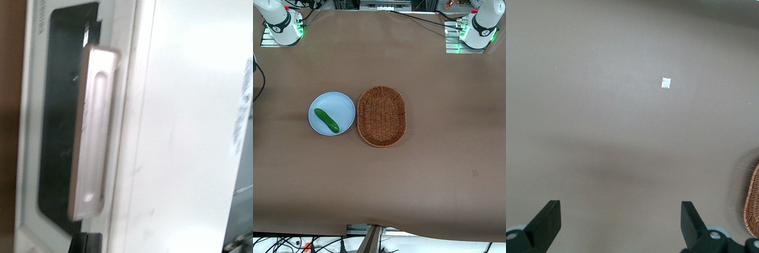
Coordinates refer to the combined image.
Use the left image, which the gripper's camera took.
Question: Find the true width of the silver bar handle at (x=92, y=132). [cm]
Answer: 2.6 centimeters

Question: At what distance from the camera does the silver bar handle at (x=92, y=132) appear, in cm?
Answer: 23.1 centimeters

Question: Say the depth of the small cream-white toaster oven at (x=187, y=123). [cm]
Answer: 28.1 centimeters

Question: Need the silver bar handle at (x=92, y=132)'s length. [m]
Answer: 0.133 meters

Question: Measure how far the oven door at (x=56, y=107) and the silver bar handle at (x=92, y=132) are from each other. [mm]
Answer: 97 millimeters

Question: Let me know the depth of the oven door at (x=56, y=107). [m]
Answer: 0.314 meters

